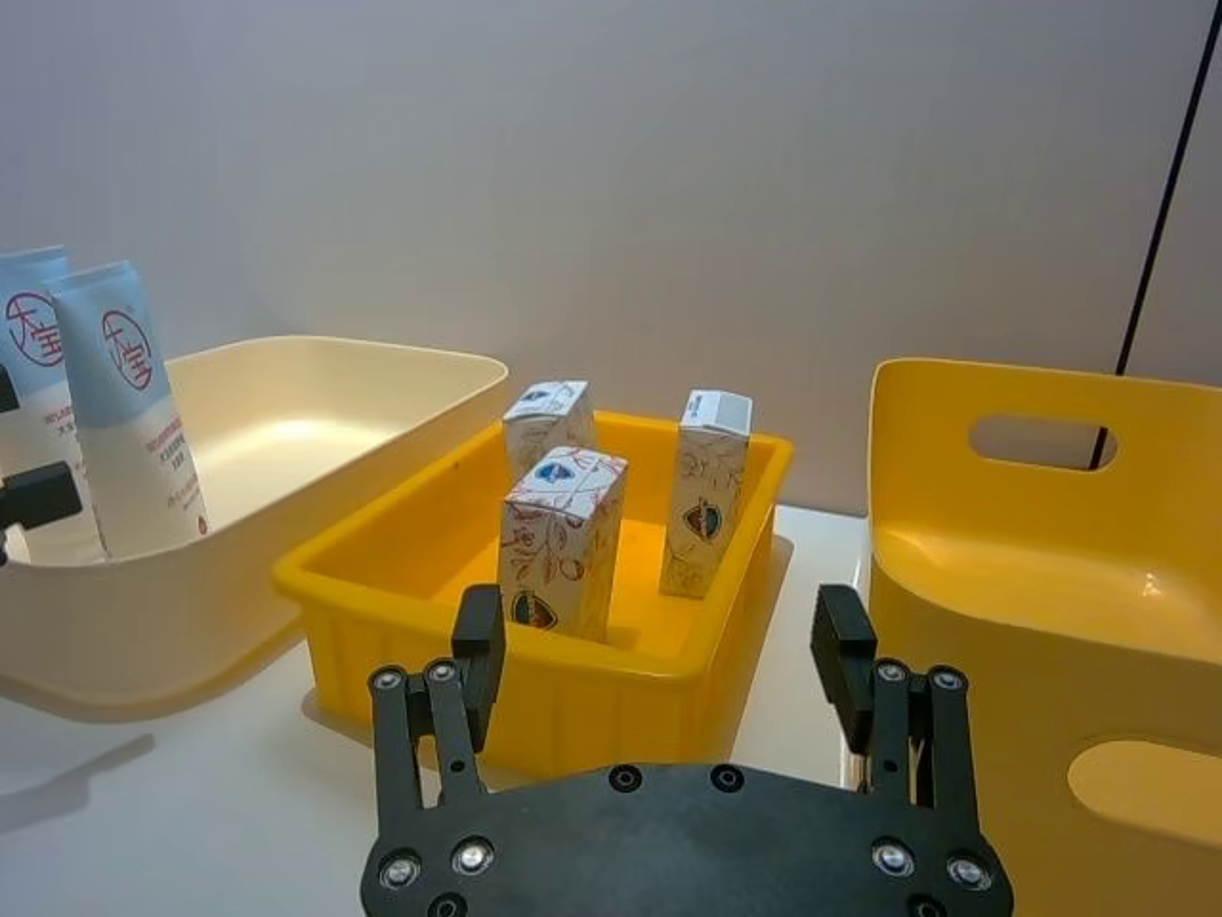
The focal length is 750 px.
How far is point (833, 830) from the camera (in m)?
0.109
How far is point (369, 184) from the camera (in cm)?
56.6
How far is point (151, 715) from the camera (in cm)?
32.1
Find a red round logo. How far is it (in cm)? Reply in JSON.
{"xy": [128, 348], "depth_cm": 35.6}
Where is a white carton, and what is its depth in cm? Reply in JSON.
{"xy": [715, 428], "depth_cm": 37.1}
